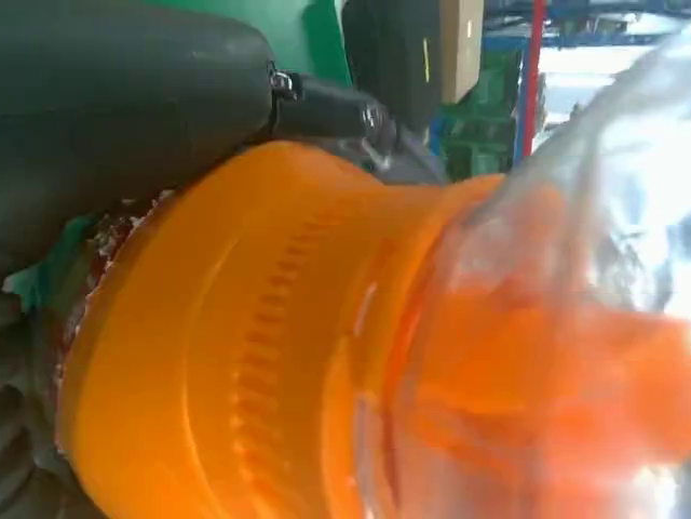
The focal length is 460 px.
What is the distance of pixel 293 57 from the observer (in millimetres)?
608

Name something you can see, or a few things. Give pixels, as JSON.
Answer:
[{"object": "ribbed shoulder", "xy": [244, 346]}, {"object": "clear cap", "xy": [633, 216]}]

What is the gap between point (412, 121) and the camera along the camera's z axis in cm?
77.3

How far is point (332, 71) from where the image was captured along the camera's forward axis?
2.290 feet

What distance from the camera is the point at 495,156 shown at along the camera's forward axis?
260.6 centimetres

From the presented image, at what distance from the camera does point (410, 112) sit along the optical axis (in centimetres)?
76.4

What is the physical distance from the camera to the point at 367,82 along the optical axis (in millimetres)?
740
